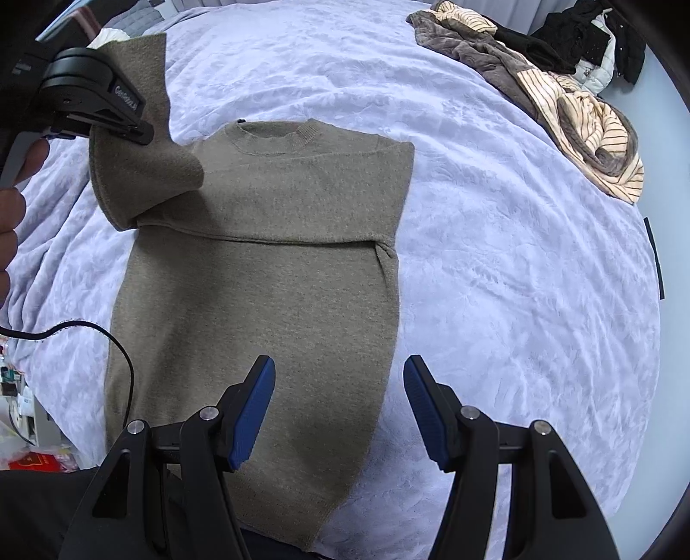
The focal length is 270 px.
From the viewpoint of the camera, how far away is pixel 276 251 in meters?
0.303

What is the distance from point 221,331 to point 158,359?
3.95 inches

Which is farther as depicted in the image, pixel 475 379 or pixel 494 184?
pixel 494 184

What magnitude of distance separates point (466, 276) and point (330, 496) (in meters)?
0.287

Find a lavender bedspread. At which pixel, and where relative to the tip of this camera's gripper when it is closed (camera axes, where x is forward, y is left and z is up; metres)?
(495, 258), offset (0.159, -0.194, 0.081)

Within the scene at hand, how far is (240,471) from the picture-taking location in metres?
0.228

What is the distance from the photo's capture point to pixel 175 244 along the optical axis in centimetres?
31.3

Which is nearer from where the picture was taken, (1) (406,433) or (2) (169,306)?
(1) (406,433)

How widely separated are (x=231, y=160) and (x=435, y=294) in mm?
338

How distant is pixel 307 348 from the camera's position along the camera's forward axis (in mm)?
268

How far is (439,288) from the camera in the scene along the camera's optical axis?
0.282 metres

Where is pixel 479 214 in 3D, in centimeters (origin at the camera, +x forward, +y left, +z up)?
(29.9, -18.2, 10.2)

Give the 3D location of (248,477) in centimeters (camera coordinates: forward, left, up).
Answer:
(22.5, 9.7, -19.9)

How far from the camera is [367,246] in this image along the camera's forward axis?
29.9 cm

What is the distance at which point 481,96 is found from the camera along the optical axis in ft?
1.114

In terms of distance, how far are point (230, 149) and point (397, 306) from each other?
0.338 meters

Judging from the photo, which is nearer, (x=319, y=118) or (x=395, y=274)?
(x=395, y=274)

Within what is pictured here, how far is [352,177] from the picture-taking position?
31.9cm
